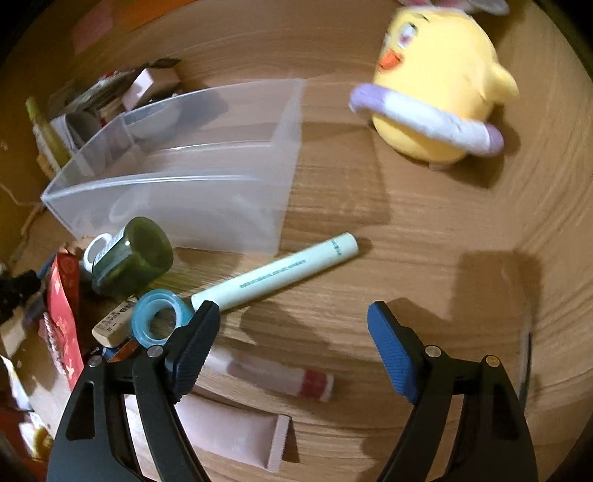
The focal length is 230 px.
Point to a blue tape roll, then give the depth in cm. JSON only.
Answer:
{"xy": [159, 319], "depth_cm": 13.2}

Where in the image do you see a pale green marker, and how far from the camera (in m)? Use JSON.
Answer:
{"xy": [274, 274], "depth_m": 0.134}

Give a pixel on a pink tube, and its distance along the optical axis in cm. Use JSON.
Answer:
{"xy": [237, 430], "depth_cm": 9.0}

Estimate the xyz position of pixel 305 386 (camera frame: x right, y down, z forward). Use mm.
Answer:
(7, 73, 103)

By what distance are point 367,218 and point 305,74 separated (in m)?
0.242

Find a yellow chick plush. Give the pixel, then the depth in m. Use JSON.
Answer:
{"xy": [437, 93], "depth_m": 0.118}

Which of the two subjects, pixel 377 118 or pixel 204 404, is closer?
pixel 204 404

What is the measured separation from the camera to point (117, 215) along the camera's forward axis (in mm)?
138

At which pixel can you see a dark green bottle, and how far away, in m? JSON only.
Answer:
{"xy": [133, 256], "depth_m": 0.110}

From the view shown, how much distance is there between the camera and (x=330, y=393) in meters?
0.102

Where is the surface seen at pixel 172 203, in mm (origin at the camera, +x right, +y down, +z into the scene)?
(-68, -24, 116)

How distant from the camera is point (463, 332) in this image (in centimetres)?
10.9

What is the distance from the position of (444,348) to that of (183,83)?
465 mm

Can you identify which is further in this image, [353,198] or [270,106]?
[270,106]

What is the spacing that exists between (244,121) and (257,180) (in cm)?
17.4

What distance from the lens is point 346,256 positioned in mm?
143

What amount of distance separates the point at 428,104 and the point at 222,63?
298mm

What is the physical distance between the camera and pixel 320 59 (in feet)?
0.766

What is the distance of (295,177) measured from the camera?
0.201 m

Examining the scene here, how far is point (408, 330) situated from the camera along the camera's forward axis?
0.082 m

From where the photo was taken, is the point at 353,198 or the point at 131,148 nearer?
the point at 353,198

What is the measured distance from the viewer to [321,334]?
0.401 ft
